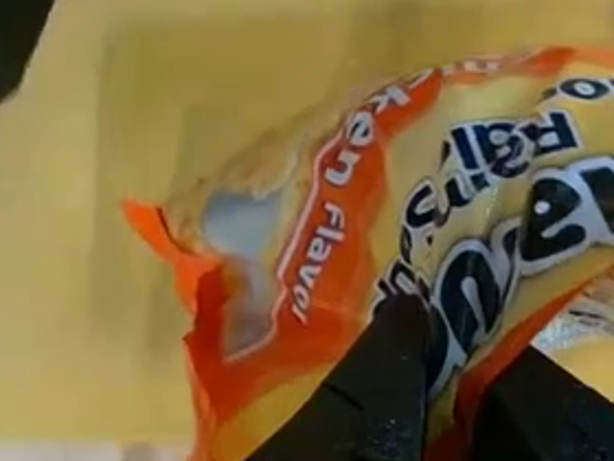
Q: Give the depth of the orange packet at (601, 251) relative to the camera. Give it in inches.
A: 3.1 inches, roughly.
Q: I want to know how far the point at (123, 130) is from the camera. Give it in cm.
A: Close to 22.9 centimetres.
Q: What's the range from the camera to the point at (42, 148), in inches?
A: The camera is 9.2 inches from the point at (42, 148).
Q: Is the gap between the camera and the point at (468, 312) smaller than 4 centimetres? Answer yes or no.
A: No
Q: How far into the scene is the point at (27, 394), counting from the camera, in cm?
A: Approximately 22.8 centimetres.
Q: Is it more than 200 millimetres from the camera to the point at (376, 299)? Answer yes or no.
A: No
